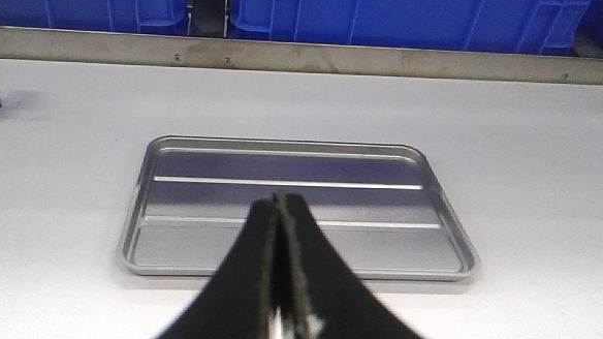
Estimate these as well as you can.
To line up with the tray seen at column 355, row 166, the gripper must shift right.
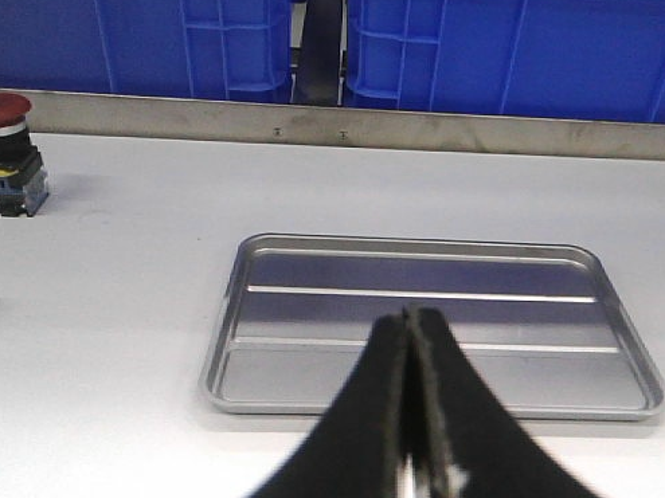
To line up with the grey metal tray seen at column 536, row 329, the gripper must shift right.
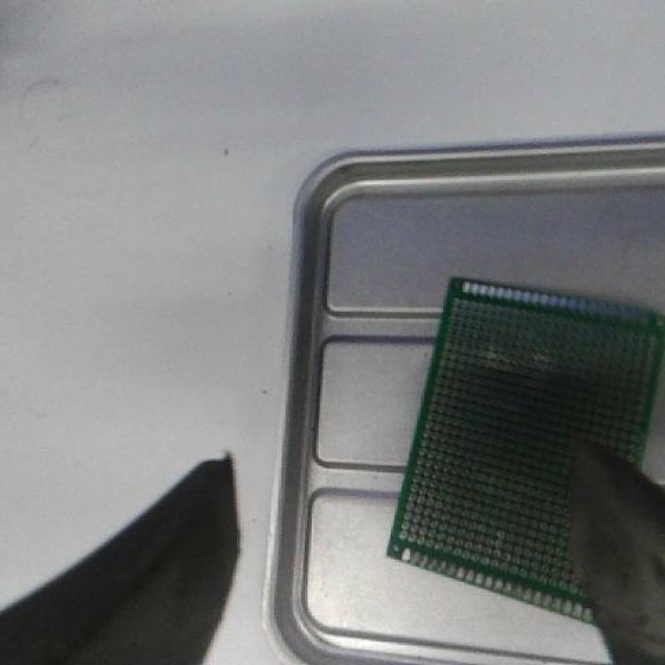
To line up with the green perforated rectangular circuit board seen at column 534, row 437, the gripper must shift right.
